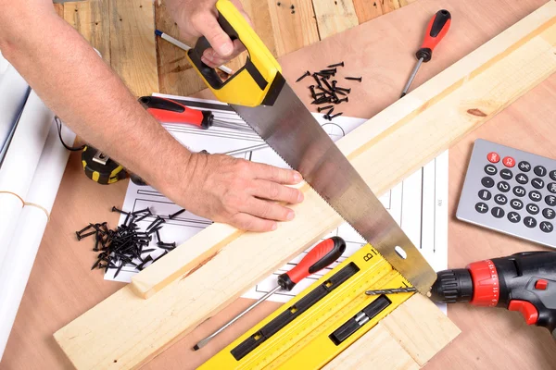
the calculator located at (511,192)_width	0.114m
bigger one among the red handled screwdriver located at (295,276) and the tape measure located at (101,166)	the red handled screwdriver
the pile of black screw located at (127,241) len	0.122m
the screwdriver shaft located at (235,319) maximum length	0.122m
